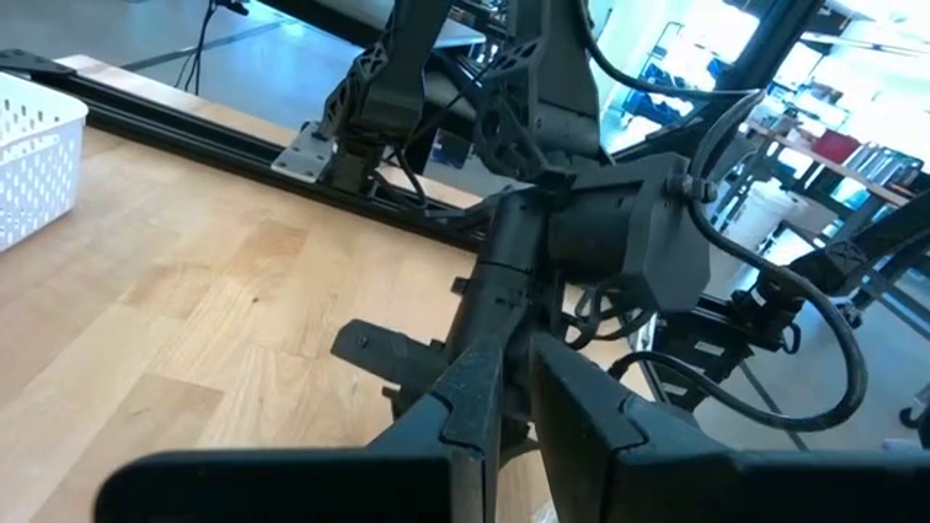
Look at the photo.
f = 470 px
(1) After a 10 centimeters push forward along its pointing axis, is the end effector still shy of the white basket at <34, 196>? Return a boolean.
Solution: True
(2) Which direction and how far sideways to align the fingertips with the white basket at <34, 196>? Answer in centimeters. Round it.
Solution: Left: 31 centimeters
